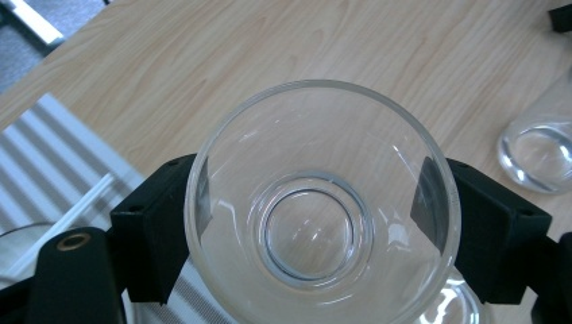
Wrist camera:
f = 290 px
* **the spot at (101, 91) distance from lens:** 31.4 centimeters.
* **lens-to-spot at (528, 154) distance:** 23.2 centimeters.
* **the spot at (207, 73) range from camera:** 30.5 centimeters.
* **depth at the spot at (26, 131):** 30.8 centimeters.
